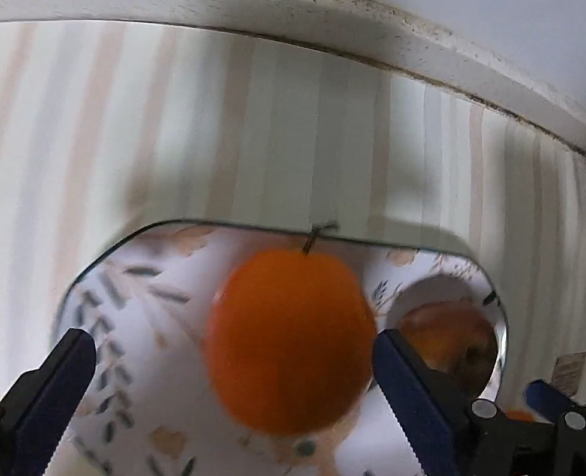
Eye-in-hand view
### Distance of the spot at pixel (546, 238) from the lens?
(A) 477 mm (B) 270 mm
B

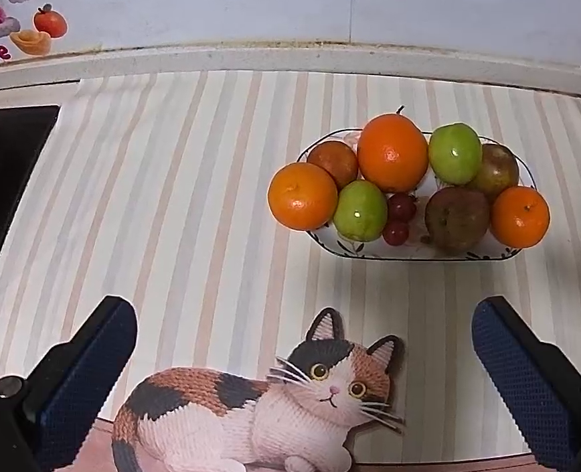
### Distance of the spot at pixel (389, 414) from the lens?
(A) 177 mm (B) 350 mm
B

